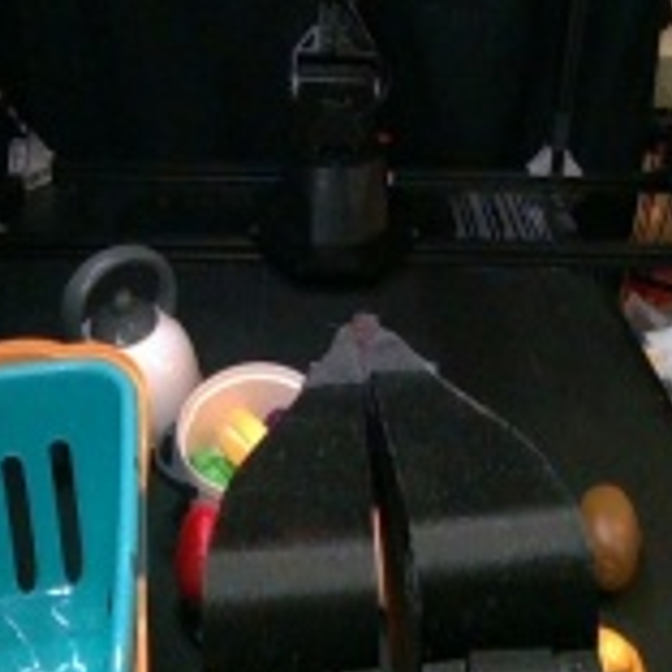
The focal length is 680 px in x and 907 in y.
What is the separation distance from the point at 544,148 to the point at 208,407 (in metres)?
0.646

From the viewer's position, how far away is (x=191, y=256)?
781mm

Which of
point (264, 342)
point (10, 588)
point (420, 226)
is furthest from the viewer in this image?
point (420, 226)

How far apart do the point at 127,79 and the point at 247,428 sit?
0.535 metres

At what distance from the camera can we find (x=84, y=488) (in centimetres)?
44.6

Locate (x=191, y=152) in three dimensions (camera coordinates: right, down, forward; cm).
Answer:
(-20.1, -19.2, 93.2)

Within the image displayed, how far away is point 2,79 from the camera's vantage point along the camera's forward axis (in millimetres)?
828

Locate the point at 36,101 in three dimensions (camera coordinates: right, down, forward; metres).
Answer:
(-0.404, -0.238, 0.896)

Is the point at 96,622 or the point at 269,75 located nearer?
the point at 96,622

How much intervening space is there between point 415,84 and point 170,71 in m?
0.331

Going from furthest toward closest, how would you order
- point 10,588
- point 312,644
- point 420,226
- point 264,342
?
1. point 420,226
2. point 264,342
3. point 10,588
4. point 312,644

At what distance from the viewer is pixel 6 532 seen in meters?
0.447

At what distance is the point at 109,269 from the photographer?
53.4cm

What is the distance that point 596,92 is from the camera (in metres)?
0.900

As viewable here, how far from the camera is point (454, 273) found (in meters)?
0.765

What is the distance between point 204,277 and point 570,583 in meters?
0.709

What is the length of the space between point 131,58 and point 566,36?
0.582 meters

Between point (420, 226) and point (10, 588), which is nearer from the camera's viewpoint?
point (10, 588)

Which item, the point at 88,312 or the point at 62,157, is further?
the point at 62,157

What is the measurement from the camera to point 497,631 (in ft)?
0.240

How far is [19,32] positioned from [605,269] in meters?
0.768

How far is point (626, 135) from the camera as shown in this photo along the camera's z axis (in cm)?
90.3

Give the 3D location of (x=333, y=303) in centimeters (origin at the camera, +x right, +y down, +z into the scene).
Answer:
(-0.2, -2.7, 72.6)
